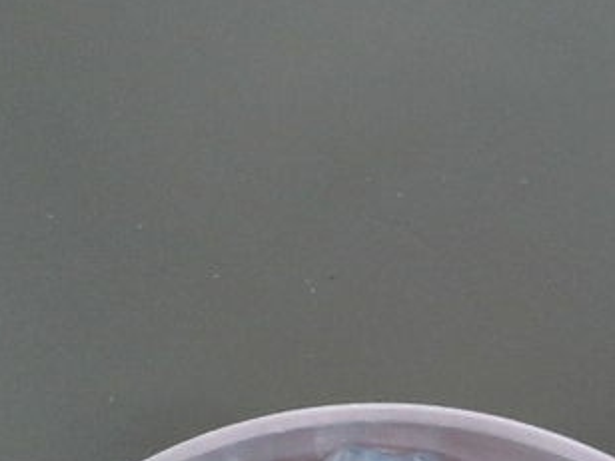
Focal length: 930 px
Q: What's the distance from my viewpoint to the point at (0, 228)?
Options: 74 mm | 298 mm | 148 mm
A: 298 mm
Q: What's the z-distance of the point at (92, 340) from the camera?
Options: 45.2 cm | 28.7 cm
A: 28.7 cm
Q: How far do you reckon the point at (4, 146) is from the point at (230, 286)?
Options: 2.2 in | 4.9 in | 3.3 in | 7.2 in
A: 3.3 in
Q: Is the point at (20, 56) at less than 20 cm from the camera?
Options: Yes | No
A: No
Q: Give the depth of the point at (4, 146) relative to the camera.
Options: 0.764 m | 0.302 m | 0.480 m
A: 0.302 m
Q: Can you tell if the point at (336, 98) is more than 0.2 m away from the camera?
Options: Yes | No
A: Yes
